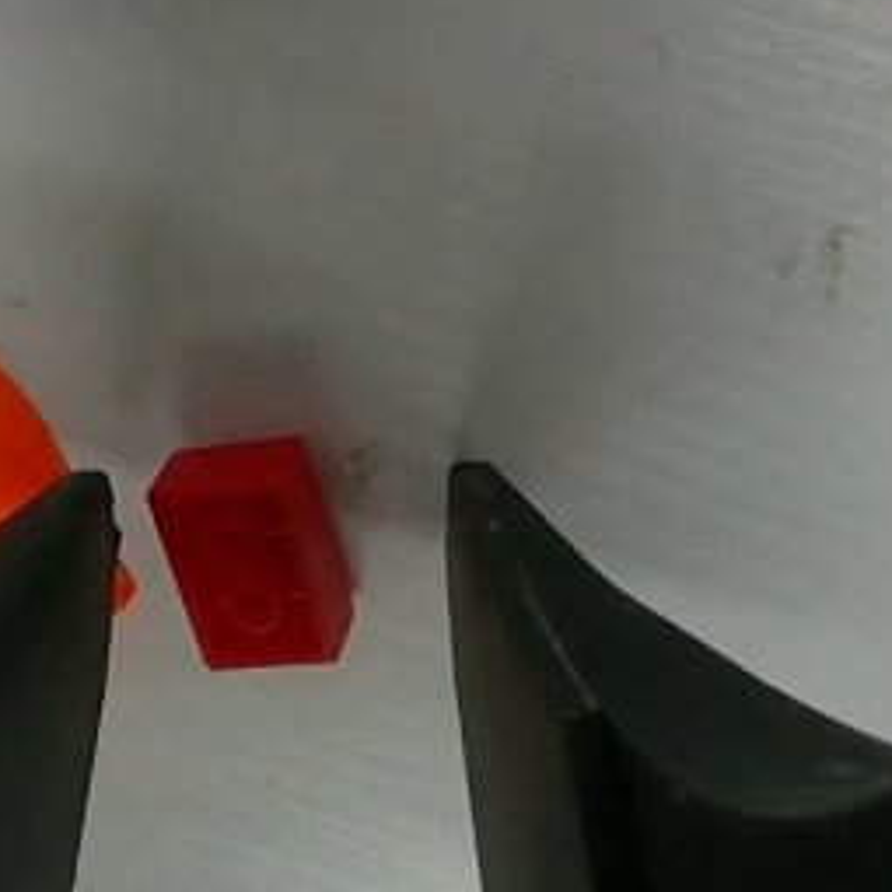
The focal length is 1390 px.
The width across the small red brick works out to 1.9 cm.
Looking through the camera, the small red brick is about 14.8 cm away.
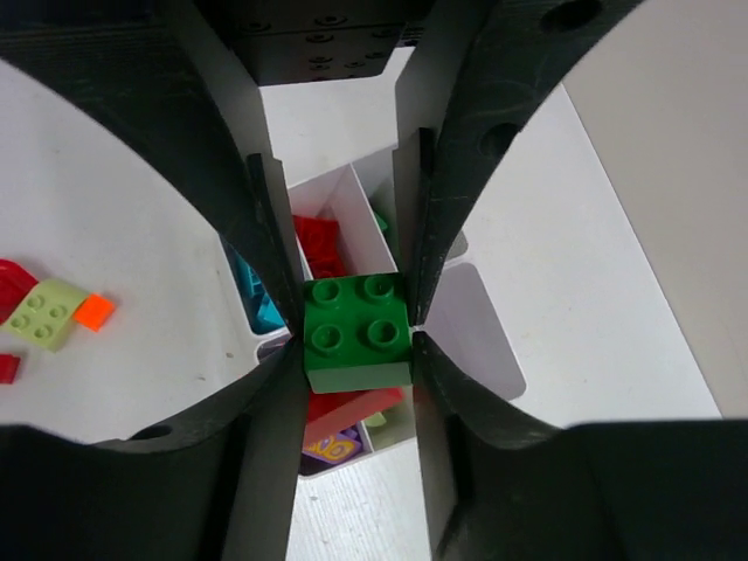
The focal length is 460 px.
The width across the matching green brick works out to 3.2 cm.
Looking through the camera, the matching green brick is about 13.8 cm away.
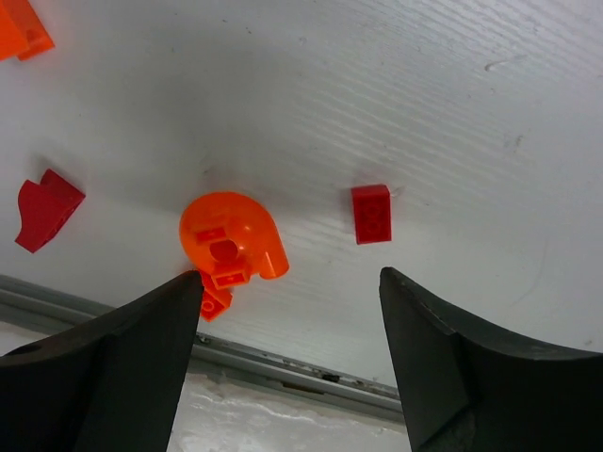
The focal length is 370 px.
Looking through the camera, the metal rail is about 23.0 cm away.
